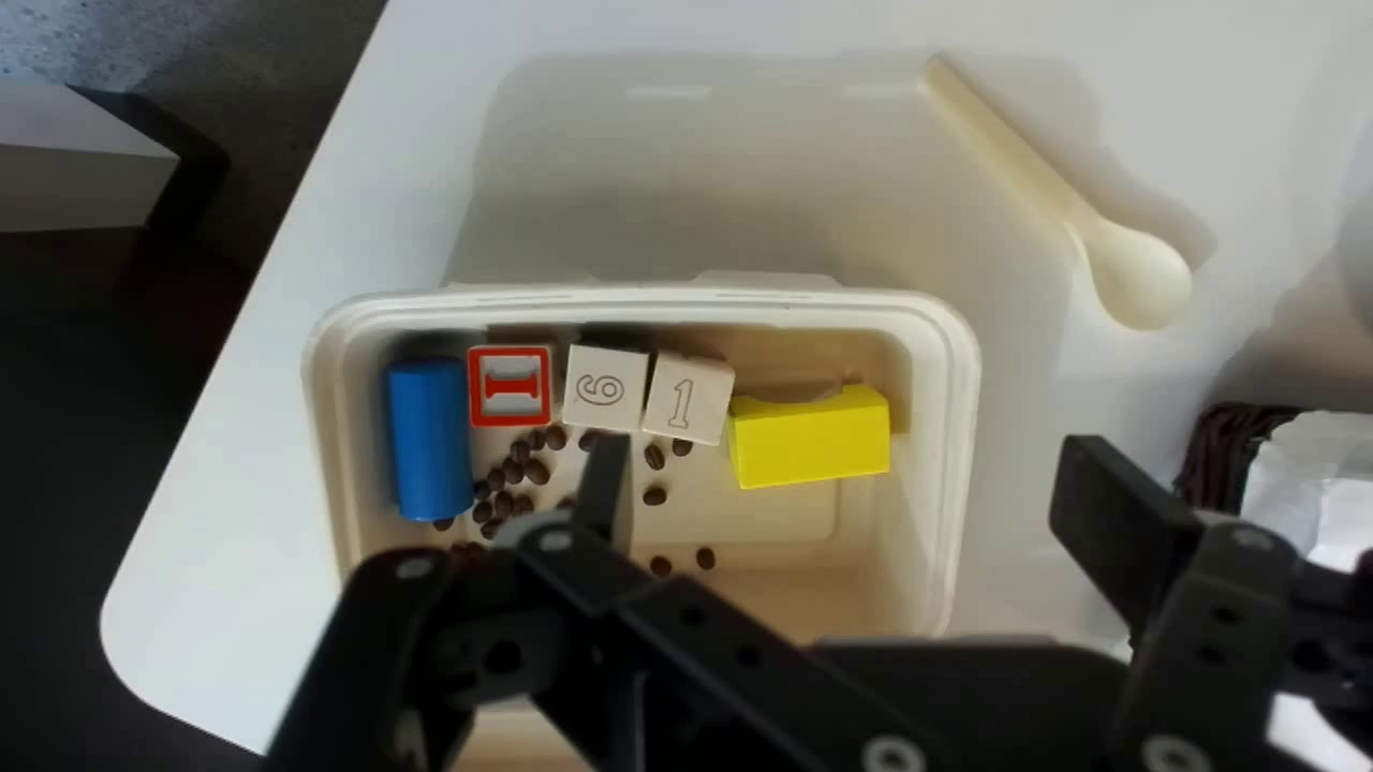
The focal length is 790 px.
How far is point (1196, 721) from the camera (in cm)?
7.3
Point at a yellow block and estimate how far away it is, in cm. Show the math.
Position in the image: (810, 443)
Edges: (729, 445), (891, 426)
Size in the image = √((891 − 729)² + (445 − 426)²) = 163 px
Physical size ≈ 6.3 cm
Depth = focal length × physical size ÷ size in the image = 790 × 6.3 ÷ 163 = 30.5 cm
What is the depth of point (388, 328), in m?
0.293
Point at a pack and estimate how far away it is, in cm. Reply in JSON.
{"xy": [1299, 475], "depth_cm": 26.7}
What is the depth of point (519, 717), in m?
0.329
